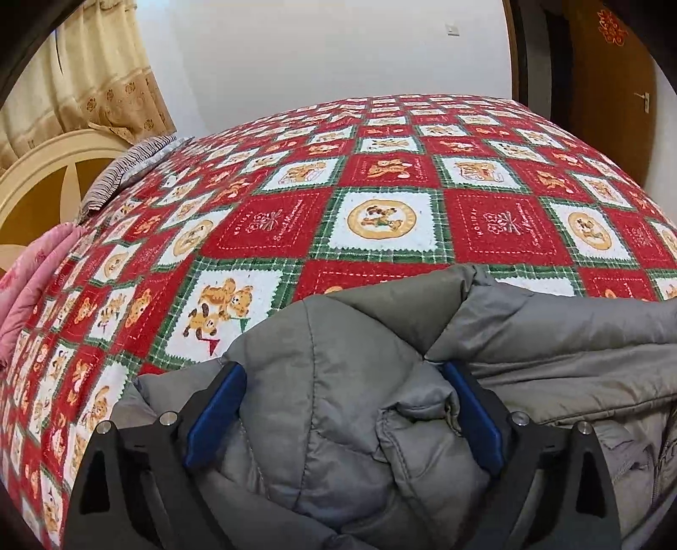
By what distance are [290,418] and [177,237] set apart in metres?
0.258

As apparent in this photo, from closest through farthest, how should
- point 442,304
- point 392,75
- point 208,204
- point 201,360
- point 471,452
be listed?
point 471,452, point 442,304, point 201,360, point 208,204, point 392,75

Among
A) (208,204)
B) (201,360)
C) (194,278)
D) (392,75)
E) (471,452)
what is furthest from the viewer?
(392,75)

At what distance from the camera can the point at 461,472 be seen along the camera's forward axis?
6.1cm

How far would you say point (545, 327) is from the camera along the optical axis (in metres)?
0.082

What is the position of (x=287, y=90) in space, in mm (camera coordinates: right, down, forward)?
(-380, -1441, 1437)

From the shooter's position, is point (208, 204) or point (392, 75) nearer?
point (208, 204)

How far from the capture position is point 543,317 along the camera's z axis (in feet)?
0.277

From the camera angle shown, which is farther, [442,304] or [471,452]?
[442,304]

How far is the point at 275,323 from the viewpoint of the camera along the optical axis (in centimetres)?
10.5

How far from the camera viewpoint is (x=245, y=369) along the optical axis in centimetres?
10.2

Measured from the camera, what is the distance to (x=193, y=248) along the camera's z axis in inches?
8.28

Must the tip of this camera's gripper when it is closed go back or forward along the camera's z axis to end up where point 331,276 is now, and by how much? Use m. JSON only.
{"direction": "forward", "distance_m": 0.027}

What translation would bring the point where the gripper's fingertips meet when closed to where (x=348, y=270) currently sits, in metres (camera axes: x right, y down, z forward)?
(0.005, -0.048, 0.028)

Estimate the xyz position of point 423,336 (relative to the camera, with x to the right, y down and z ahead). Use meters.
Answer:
(0.034, 0.019, 0.103)

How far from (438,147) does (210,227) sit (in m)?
0.299

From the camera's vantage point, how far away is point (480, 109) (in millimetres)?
472

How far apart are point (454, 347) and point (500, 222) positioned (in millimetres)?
129

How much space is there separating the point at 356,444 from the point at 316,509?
0.029 meters

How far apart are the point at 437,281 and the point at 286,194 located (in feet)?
0.626

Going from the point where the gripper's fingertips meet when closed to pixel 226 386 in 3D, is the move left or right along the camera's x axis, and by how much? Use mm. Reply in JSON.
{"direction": "left", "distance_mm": 43}

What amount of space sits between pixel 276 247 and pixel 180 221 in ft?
0.656

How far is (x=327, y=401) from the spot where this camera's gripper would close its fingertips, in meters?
0.047

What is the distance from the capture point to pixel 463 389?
82 mm

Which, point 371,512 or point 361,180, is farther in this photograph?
point 361,180

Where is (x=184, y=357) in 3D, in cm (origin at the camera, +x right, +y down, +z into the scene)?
(-9.4, 4.0, 13.4)

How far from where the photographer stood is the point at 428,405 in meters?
0.083
